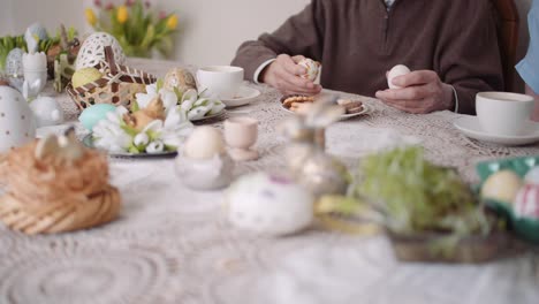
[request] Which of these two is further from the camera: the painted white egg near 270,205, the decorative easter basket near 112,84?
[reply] The decorative easter basket is farther.
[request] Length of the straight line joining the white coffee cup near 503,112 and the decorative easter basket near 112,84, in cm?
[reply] That's roughly 63.8 cm.
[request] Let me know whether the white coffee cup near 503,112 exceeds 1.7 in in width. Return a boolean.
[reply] True
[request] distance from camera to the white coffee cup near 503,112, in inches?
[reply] It's 55.4 in away.
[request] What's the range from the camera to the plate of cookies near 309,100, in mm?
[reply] The plate of cookies near 309,100 sits about 1590 mm away.
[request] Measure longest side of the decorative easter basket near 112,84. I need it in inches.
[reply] Somewhere around 5.7 in.
